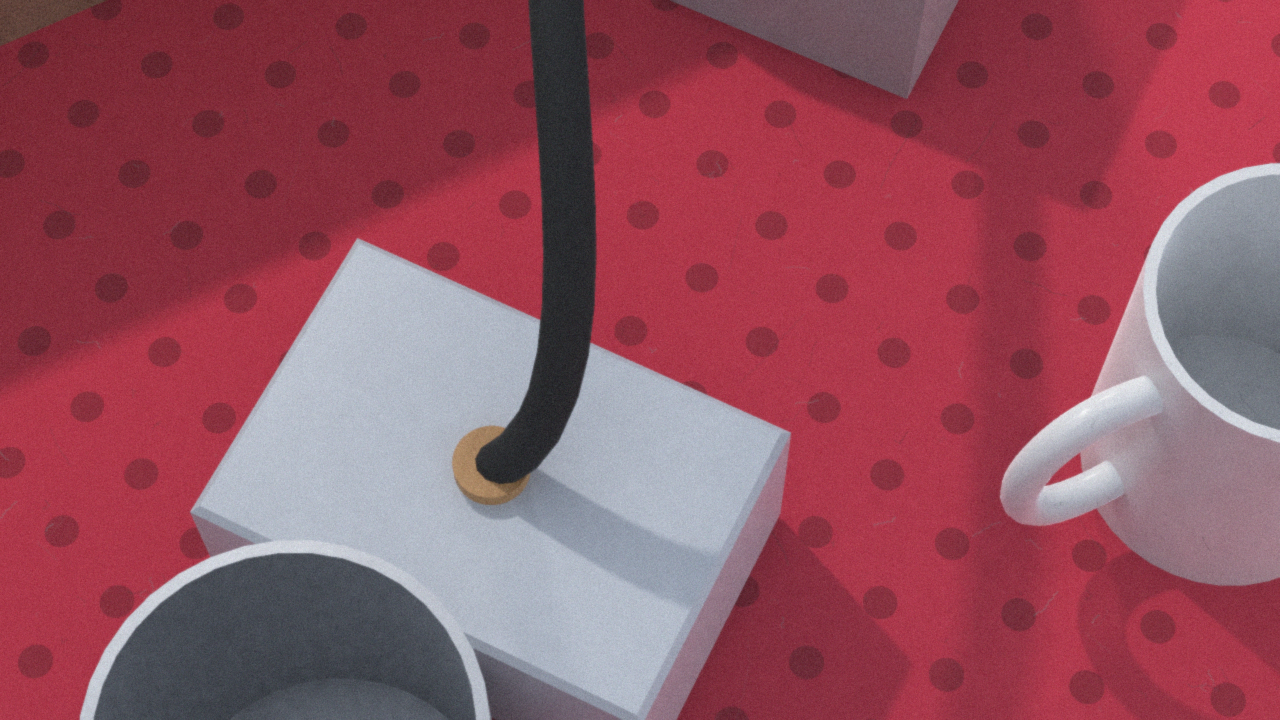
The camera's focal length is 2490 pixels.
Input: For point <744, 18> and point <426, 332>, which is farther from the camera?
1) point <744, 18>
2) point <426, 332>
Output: 1
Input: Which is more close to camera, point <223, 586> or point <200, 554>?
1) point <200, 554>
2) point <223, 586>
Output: 2
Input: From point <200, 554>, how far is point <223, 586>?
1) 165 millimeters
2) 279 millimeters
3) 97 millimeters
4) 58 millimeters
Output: 3
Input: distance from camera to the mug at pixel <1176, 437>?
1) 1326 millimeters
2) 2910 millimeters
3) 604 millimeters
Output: 3
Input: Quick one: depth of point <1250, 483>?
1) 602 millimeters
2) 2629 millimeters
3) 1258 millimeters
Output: 1
